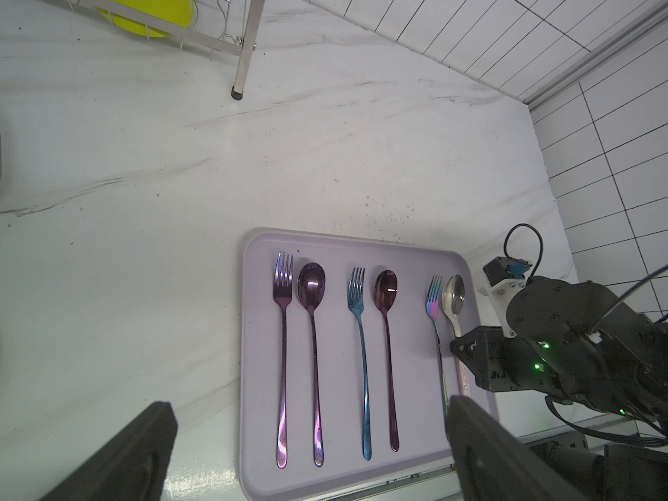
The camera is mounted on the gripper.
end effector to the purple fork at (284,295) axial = 8.5 inches
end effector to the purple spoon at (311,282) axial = 8.9 inches
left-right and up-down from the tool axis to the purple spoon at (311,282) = right by 0.9 inches and down by 3.9 inches
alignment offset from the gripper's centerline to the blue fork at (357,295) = right by 3.4 inches and down by 5.3 inches
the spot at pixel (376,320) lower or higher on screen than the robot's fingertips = higher
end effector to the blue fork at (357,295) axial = 9.9 inches
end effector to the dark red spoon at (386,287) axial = 10.2 inches
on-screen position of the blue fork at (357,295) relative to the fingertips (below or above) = above
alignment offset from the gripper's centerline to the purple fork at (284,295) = left by 0.4 inches and down by 4.3 inches
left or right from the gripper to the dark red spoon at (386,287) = right
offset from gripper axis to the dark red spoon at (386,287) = right by 5.0 inches and down by 5.0 inches
